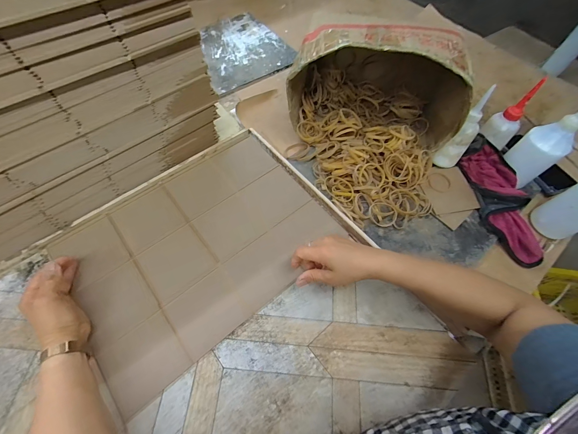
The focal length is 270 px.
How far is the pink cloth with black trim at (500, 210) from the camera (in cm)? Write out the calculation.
Endpoints: (468, 148), (540, 264)
True size ≈ 26.1 cm
Size in pixels = √((540 − 468)² + (264 − 148)²) = 137 px
Depth = focal length × true size / size in pixels = 270 × 26.1 / 137 = 51.4 cm
